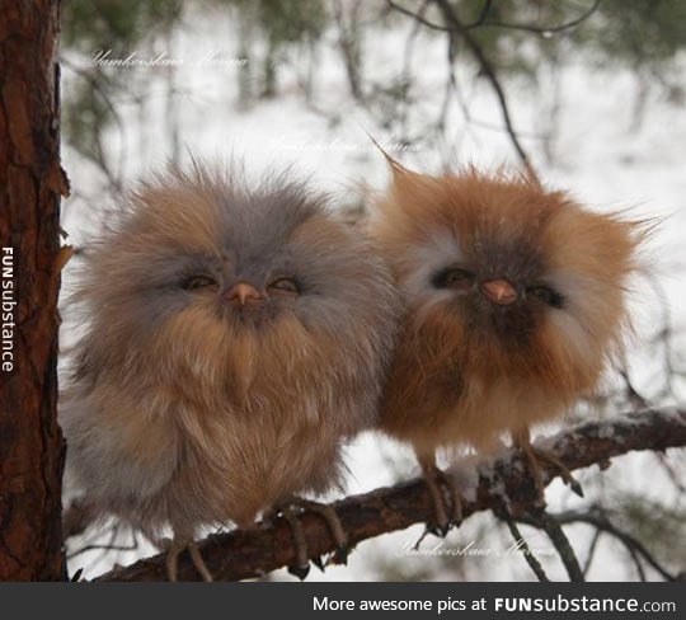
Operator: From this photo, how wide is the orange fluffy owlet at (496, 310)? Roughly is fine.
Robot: 4in
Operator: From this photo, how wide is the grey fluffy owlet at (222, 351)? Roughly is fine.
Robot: 5in
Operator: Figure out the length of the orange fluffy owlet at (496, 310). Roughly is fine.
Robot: 6in
